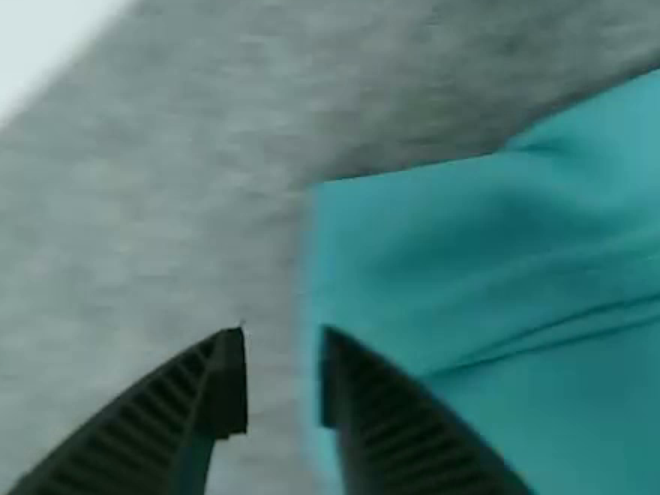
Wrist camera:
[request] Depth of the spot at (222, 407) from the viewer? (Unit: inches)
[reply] 4.7
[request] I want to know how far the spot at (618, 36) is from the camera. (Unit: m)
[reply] 0.190
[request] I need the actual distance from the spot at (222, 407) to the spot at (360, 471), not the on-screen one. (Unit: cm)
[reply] 3.3
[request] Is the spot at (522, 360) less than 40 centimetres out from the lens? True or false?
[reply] True
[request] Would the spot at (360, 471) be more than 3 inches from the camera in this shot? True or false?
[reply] True
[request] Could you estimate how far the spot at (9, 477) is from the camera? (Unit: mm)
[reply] 228
